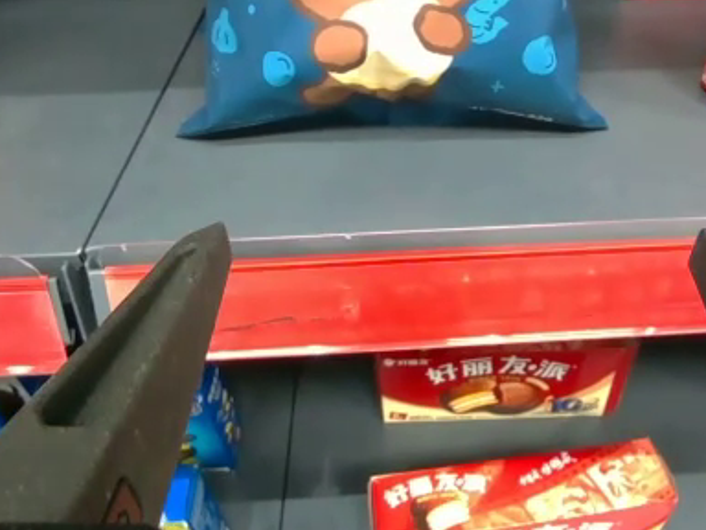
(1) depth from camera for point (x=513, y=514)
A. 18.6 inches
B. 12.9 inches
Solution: A. 18.6 inches
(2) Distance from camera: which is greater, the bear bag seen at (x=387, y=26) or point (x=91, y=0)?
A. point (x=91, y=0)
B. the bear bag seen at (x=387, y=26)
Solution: A. point (x=91, y=0)
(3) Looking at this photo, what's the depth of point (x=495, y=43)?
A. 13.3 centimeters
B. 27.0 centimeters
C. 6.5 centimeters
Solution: B. 27.0 centimeters
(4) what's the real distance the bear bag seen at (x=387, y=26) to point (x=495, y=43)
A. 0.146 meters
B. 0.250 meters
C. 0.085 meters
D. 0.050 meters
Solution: D. 0.050 meters
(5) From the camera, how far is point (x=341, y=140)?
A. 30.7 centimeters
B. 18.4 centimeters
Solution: A. 30.7 centimeters
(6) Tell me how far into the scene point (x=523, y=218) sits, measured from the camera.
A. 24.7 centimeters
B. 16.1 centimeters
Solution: A. 24.7 centimeters
